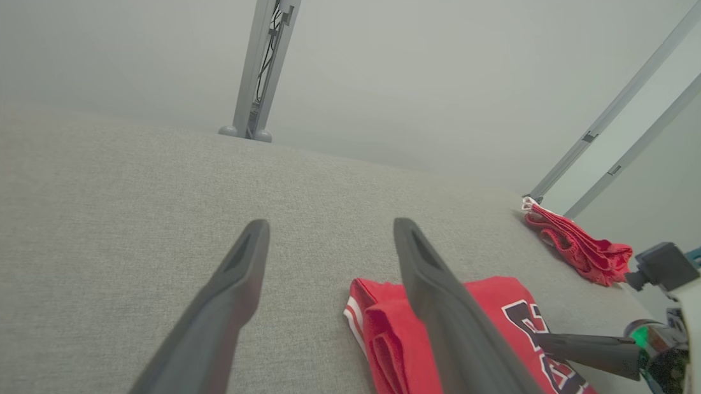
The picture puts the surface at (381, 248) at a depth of 32.3 centimeters.
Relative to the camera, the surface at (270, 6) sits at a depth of 56.9 centimeters.
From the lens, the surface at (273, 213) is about 30.2 centimeters away.
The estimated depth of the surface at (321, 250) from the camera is 28.7 centimeters.
